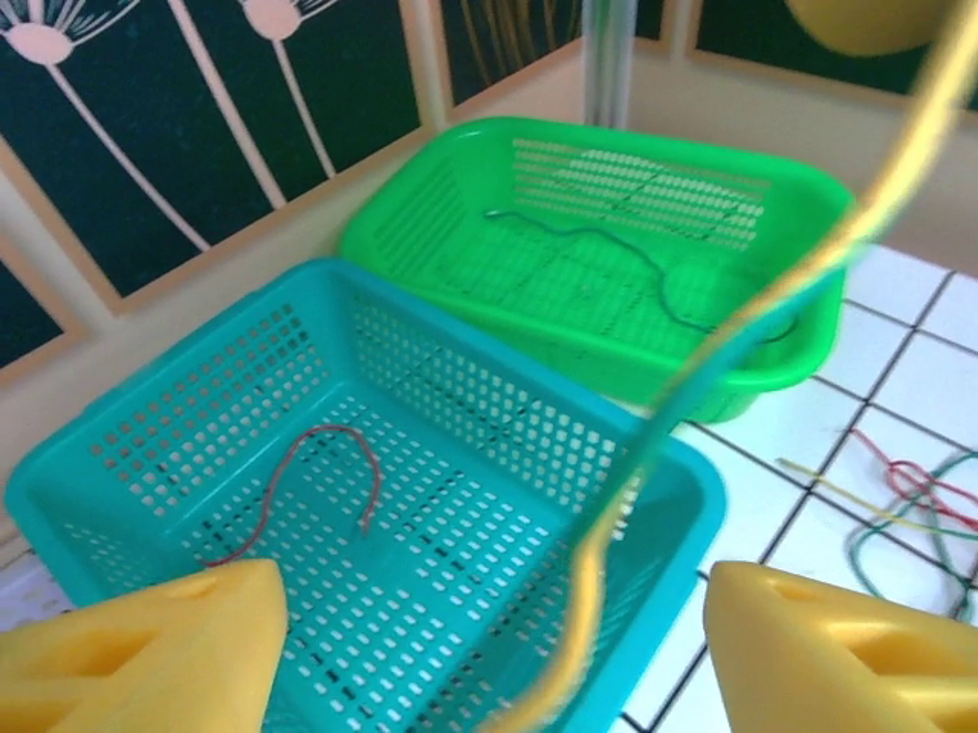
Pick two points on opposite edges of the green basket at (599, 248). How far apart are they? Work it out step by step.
Real size ~ 32.5 cm
Edge pixels: (439, 137), (745, 300)
Size in pixels = sqrt((745 - 439)**2 + (300 - 137)**2) = 347 px
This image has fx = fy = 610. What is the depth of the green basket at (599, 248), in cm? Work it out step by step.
Depth = focal length * real size / size in pixels = 610 * 32.5 / 347 = 57.1 cm
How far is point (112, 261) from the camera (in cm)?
42.9
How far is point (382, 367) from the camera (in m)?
0.48
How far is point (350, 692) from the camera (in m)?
0.36
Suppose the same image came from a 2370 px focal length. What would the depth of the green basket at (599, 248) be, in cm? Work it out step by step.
Depth = focal length * real size / size in pixels = 2370 * 32.5 / 347 = 222.0 cm
